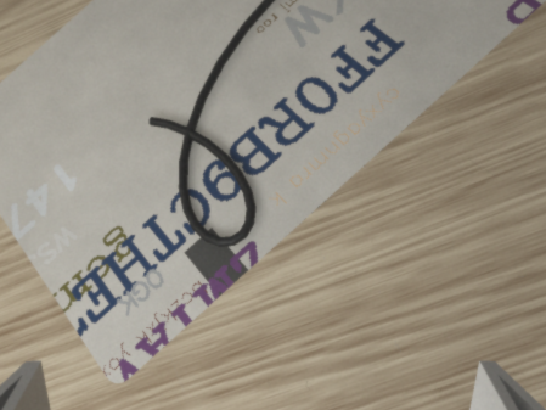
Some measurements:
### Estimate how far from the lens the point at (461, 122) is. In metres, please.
0.333 metres.

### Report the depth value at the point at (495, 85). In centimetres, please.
Estimated at 33.6 centimetres.

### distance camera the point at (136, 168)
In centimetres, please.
I'd estimate 37.9 centimetres.

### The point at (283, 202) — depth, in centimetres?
Roughly 34.3 centimetres from the viewpoint.

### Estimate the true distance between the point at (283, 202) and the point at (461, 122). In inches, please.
Around 4.2 inches, point to point.

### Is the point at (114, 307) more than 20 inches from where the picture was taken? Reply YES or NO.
NO.

